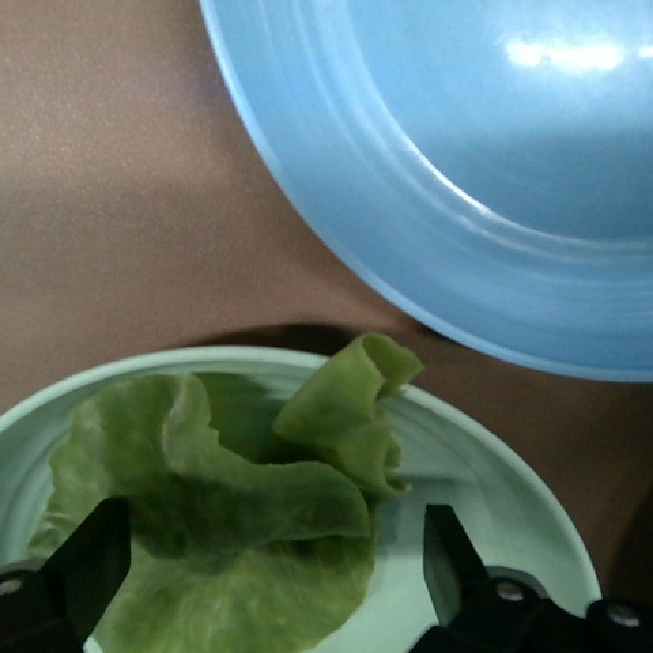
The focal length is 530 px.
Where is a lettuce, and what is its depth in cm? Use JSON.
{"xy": [253, 527], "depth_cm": 14.3}
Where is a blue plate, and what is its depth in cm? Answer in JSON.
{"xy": [518, 166], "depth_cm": 12.7}
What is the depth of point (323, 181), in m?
0.11
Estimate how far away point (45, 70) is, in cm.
13.0
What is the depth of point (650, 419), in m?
0.15
